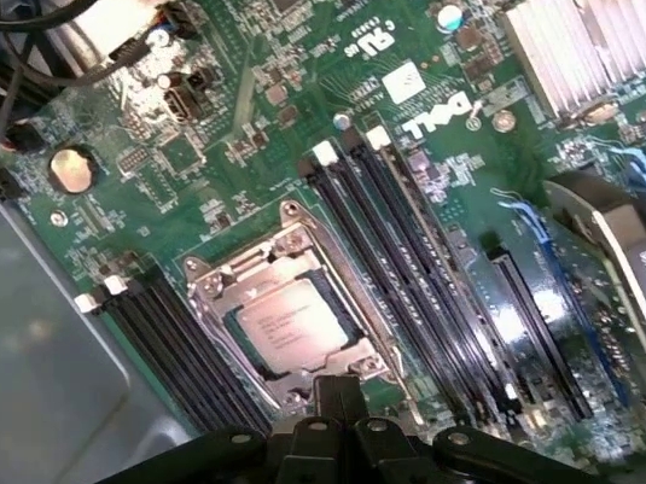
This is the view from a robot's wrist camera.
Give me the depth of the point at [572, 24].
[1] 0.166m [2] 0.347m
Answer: 1
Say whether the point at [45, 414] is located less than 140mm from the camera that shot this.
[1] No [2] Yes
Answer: 1
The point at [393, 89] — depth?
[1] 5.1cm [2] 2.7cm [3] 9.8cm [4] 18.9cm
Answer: 4
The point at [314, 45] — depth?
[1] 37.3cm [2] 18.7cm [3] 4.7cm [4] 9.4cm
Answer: 2
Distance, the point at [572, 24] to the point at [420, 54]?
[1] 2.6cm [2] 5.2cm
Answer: 2
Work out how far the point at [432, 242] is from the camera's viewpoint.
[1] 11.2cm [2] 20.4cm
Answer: 2
